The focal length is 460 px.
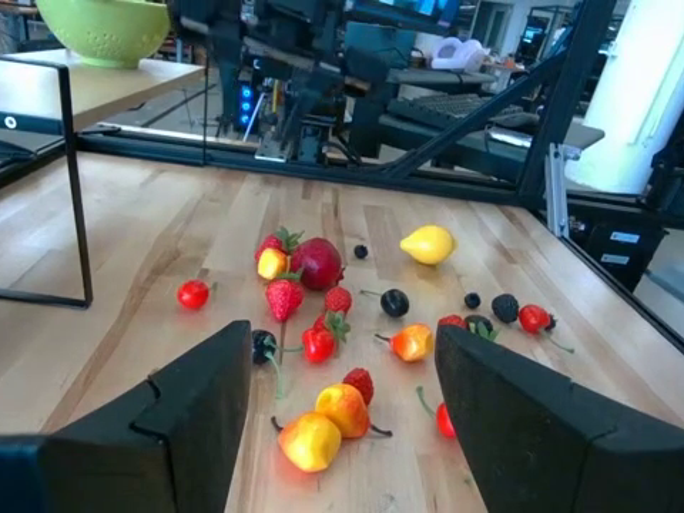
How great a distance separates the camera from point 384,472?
0.936 ft

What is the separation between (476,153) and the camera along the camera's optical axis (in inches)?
33.45

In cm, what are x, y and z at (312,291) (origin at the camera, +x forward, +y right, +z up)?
(44.6, -2.9, -3.4)

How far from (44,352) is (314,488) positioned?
0.212m

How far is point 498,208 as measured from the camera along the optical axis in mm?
740

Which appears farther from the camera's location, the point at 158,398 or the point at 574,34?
the point at 574,34

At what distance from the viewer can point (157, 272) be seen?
0.422 metres

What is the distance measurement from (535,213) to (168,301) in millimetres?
620

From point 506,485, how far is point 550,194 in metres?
0.736

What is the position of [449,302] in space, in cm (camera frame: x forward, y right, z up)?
(48.0, 10.8, -4.7)

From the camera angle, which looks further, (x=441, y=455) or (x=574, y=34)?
(x=574, y=34)

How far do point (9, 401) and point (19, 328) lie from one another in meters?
0.077

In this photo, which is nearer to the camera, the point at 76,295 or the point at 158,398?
the point at 158,398

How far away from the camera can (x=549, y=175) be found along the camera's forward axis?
0.749m

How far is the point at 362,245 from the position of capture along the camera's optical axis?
1.775 ft

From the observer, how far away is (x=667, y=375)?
1.420 feet

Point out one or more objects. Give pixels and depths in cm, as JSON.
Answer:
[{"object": "fruit", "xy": [321, 335], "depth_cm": 35.7}]

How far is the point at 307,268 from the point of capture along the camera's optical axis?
435 mm
